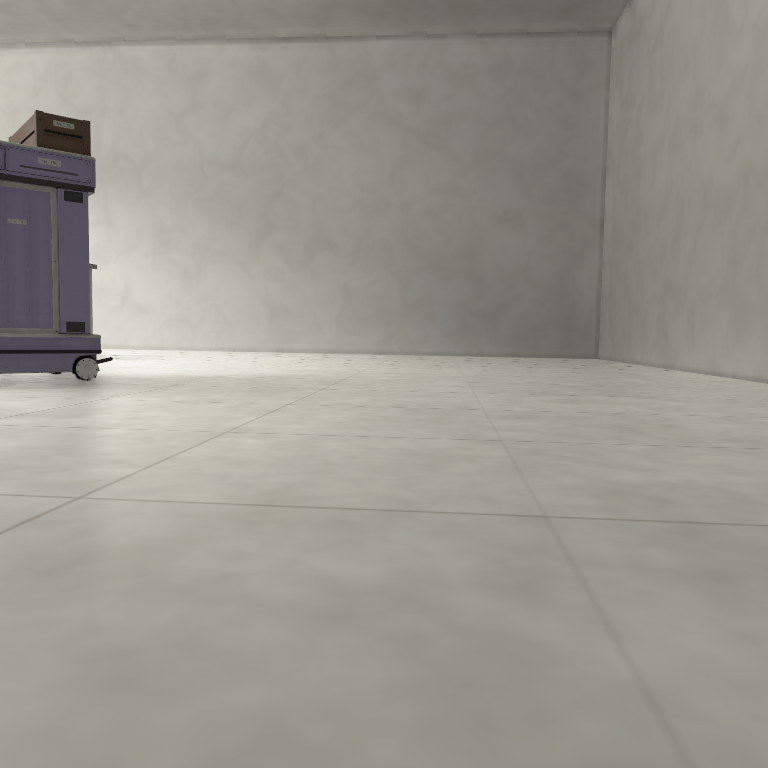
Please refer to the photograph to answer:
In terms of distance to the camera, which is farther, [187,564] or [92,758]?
[187,564]

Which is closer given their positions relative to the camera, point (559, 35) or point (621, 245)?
point (621, 245)

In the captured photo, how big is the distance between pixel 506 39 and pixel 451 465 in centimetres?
727.9

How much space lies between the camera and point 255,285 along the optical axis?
7.610 m

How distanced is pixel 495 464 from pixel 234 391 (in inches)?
60.37

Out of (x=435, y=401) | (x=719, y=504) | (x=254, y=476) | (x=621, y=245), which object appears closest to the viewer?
(x=719, y=504)

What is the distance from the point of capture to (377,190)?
7416 mm

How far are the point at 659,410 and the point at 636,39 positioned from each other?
5.433 meters

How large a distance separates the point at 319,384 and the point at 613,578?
2.350 meters

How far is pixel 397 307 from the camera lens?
24.572 ft

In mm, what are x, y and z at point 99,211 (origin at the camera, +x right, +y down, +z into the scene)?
(-3298, -1999, 7705)

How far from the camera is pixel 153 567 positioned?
2.028 feet

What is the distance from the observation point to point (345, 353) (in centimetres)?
757.7

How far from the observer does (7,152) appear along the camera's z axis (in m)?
2.597

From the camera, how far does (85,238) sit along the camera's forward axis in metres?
2.806

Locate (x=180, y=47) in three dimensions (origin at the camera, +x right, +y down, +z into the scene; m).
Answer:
(-2.293, -3.792, 7.490)

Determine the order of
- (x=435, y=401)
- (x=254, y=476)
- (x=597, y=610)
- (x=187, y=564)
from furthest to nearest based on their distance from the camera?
(x=435, y=401), (x=254, y=476), (x=187, y=564), (x=597, y=610)

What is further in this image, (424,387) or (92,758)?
(424,387)

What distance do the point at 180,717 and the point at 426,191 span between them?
291.02 inches

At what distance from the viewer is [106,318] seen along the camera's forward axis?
7.789 metres

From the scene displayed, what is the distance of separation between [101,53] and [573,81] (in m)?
5.299

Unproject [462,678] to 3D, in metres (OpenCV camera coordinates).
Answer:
(0.050, 0.189, 0.427)

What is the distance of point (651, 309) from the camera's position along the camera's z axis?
18.125 ft
